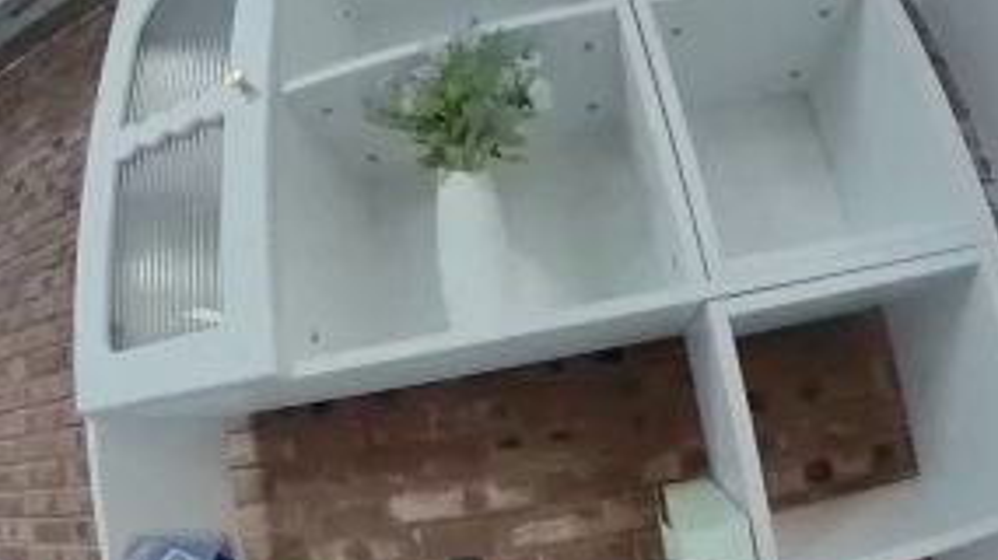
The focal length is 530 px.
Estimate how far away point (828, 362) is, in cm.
74.0
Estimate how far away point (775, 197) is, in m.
0.723
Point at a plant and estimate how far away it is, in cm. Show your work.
Pixel: (467, 99)
Edges: (438, 43), (480, 169)
Apparent size = √((480 − 438)² + (169 − 43)²) = 133 px
Actual size ≈ 13.9 cm
Depth = focal length × actual size ÷ apparent size = 530 × 13.9 ÷ 133 = 55.4 cm
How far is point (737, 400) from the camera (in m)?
0.439
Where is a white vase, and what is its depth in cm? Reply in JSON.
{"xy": [467, 211], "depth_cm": 54.9}
